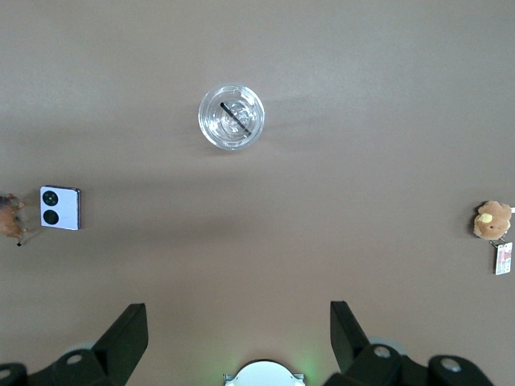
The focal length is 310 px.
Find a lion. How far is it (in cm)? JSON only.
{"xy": [10, 217], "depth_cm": 61.5}
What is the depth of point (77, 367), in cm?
9.9
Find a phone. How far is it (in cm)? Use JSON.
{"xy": [60, 207], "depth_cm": 62.8}
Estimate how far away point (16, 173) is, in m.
0.631
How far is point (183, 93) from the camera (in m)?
0.591
